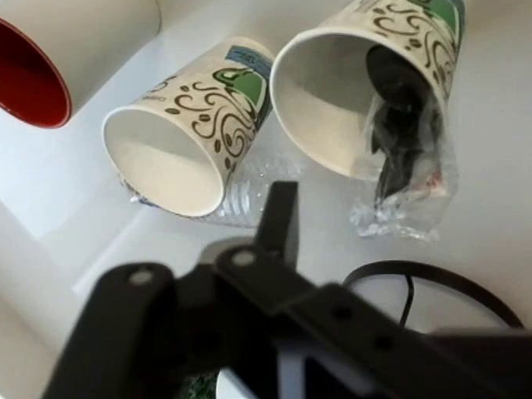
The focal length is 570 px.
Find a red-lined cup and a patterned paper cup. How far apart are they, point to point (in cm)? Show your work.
Red-lined cup: pixel (46, 40), depth ≈ 33.9 cm
Patterned paper cup: pixel (170, 161), depth ≈ 39.6 cm
Difference in the image plane ≈ 9.3 cm
Depth difference = 39.6 - 33.9 = 5.7 cm
Straight-line distance = √(difference in the image plane² + depth difference²) = √(9.3² + 5.7²) = 10.9 cm
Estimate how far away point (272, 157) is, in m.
0.46
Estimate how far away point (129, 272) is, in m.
0.11
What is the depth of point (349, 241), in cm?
51.0
